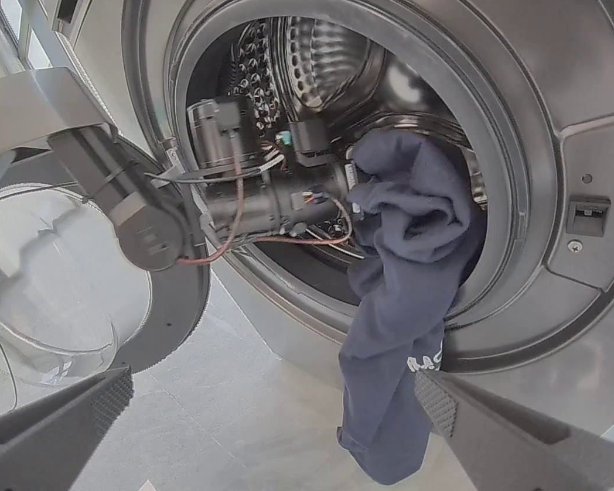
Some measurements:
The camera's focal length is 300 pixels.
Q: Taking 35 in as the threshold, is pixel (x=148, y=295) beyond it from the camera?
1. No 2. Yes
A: 1
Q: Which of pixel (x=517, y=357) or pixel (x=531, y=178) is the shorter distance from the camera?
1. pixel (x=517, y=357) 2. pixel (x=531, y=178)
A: 2
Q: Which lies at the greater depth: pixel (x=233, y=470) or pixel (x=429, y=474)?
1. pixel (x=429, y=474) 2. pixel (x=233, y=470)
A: 2
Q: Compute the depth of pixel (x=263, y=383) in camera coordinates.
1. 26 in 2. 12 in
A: 1
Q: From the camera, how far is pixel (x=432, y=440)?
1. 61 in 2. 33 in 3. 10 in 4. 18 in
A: 4
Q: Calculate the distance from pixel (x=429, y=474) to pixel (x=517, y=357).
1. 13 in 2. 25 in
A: 1
